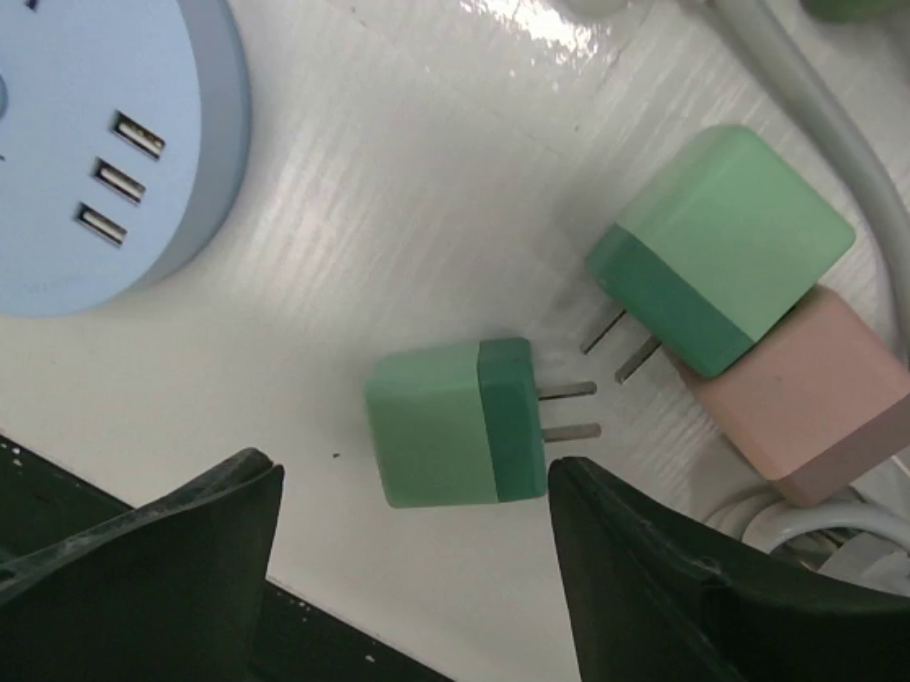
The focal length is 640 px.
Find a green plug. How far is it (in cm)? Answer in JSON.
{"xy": [726, 237], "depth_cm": 14.1}
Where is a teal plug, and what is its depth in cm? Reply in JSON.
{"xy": [454, 408], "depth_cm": 16.4}
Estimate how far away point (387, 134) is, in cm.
16.5
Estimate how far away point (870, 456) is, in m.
0.16
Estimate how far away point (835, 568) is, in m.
0.16
